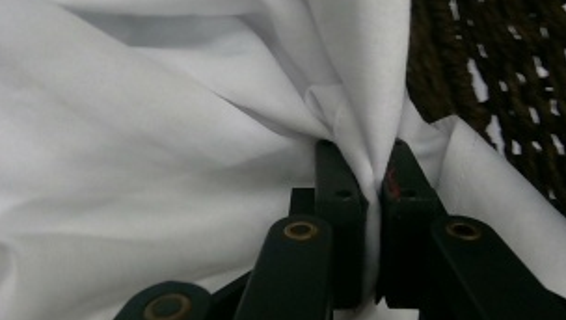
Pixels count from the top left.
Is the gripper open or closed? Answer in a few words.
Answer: Closed on the fabric
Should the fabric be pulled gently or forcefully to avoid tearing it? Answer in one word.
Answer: Gently
Which sits further from the lens, pixel (539, 155) or pixel (462, 240)? Use a full sentence.
Answer: In terms of distance to the camera, between pixel (462, 240) and pixel (539, 155) the larger belongs to pixel (539, 155).
Quick check: how far is pixel (194, 162) from the white cloth near (155, 110)? Use a full sentence.
Answer: The distance separating pixel (194, 162) and the white cloth near (155, 110) is roughly 1.6 cm.
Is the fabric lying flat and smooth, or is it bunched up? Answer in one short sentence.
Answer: It is bunched up, with loose folds and creases.
